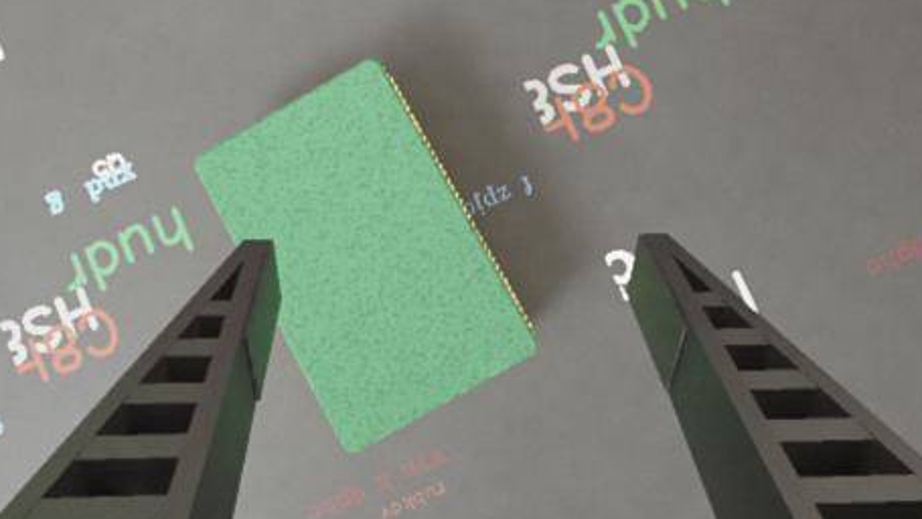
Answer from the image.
Is the sponge at pixel (367, 254) found on the right side of the jaws from the camera's view? Write 1 for yes and 0 for no. 0
what sideways move puts the gripper in line with the spot at pixel (722, 102)? Give it in cm. Use signs: + is left. -9.3
Sideways move to line up with the spot at pixel (734, 98), please. Give it in cm. Count left as positive. -9.7
